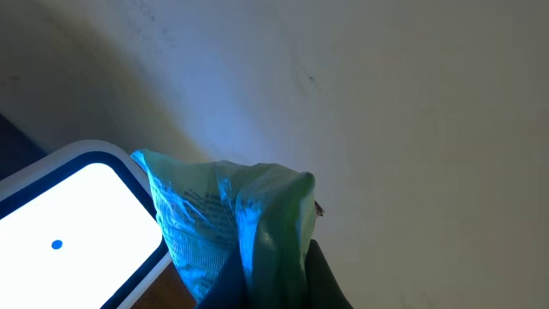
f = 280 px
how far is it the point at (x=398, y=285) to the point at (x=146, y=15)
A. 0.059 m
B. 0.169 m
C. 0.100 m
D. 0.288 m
D. 0.288 m

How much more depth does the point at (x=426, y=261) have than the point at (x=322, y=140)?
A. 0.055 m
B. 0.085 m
A. 0.055 m

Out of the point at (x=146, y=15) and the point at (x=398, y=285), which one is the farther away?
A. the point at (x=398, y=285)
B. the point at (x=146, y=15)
A. the point at (x=398, y=285)

